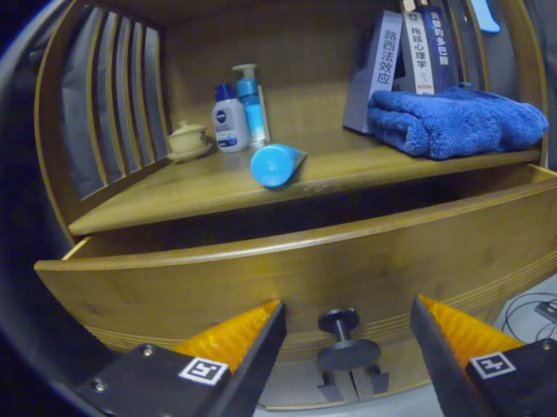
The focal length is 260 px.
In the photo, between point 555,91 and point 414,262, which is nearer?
point 414,262

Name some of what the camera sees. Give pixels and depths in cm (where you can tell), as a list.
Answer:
- countertop [206, 188]: 24.1 cm
- dark round knob [342, 335]
- small lidded cup [188, 140]: 43.2 cm
- folded blue towel [456, 119]: 16.5 cm
- blue tube [276, 165]: 17.8 cm

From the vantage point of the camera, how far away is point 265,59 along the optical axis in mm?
451

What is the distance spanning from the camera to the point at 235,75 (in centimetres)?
46.6

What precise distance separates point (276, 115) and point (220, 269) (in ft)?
1.444

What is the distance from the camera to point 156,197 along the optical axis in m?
0.253

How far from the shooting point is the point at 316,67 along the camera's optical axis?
0.454 meters

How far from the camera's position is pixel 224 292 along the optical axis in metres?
0.142

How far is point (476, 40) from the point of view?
204 millimetres

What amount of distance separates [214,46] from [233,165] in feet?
1.184

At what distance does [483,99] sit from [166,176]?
0.413 meters

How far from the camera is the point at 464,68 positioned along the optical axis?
0.259 meters

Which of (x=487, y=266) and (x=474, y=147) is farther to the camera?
(x=474, y=147)

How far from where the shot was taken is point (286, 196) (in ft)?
0.655

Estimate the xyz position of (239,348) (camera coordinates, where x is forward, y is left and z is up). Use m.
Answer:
(0.097, 0.021, -0.067)

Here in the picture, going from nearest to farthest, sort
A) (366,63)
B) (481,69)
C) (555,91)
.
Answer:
(481,69)
(366,63)
(555,91)

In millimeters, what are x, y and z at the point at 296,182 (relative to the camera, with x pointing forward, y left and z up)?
(199, -14, 23)

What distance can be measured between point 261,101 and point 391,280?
16.99 inches
